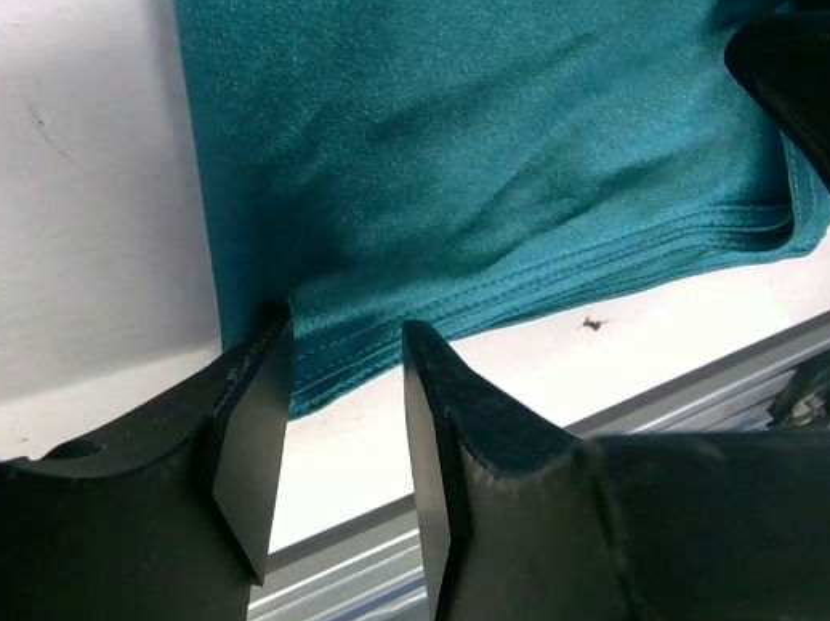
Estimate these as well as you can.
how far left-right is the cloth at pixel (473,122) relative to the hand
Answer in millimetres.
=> Right 29 mm
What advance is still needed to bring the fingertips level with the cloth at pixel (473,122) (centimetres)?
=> 2.8 cm
